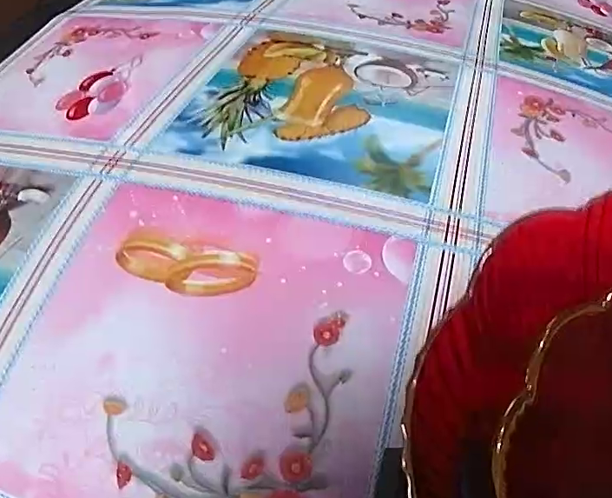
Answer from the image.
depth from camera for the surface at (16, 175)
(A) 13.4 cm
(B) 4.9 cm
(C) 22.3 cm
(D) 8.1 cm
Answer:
(C) 22.3 cm
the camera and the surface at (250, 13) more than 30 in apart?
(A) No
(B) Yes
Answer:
(A) No
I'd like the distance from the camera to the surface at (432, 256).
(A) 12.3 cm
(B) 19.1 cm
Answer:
(B) 19.1 cm
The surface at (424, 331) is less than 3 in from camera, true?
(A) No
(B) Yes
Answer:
(A) No
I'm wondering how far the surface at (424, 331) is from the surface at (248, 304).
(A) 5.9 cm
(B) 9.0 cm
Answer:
(A) 5.9 cm
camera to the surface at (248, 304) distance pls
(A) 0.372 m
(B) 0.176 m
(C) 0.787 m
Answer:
(B) 0.176 m
